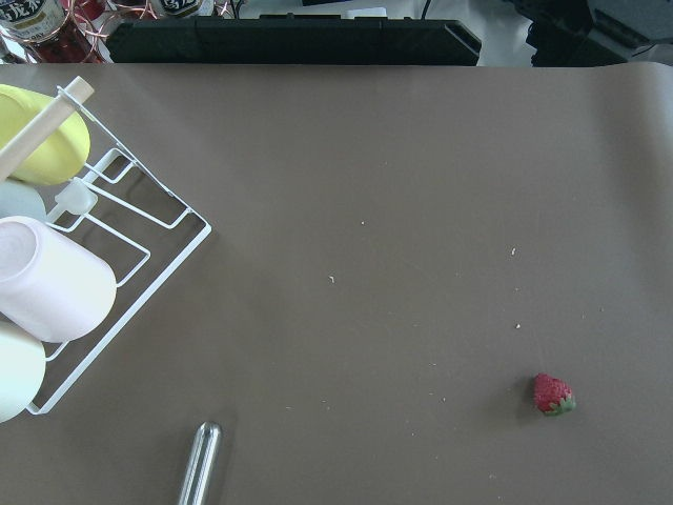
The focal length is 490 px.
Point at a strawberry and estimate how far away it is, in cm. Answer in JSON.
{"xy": [552, 395], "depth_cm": 41.3}
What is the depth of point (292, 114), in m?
0.511
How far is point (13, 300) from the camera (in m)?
0.313
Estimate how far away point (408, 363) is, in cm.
44.7
